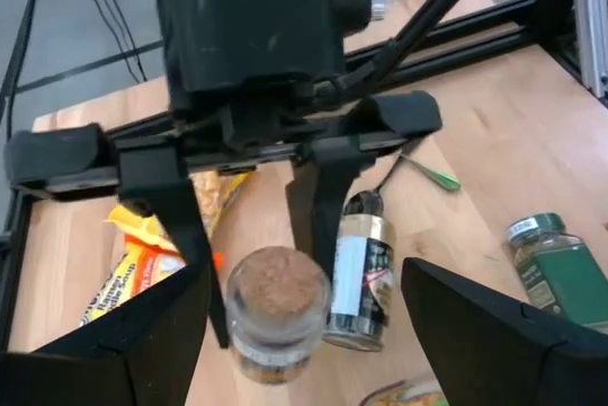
I'd like the distance from the camera to the cork stopper at <280, 277>. Roughly is fine.
=> Approximately 5 inches.
How far is the small round jar at <278, 300> from my fingertips? Roughly is fine.
=> Approximately 1 inch.
